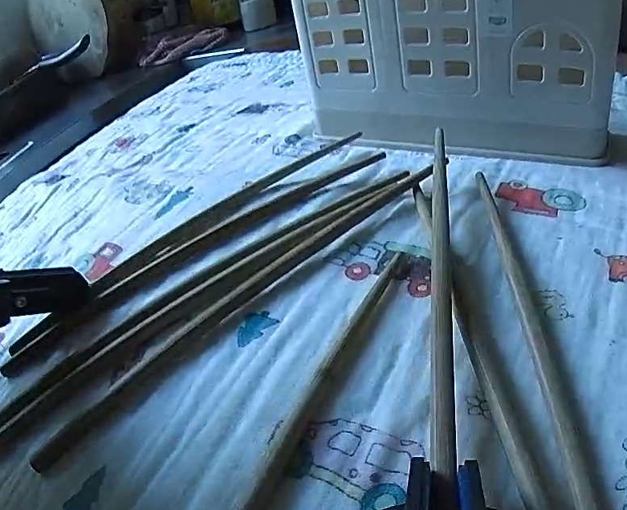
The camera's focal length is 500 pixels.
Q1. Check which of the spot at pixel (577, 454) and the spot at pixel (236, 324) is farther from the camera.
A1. the spot at pixel (236, 324)

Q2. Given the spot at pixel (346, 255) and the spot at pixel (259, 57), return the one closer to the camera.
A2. the spot at pixel (346, 255)

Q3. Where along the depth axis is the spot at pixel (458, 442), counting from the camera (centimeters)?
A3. 13.3 cm

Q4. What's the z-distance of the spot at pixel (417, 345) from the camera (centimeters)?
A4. 16.6 cm

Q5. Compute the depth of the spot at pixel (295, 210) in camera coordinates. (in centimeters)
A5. 25.7 cm

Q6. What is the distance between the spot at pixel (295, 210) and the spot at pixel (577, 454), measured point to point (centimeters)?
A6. 18.1 cm

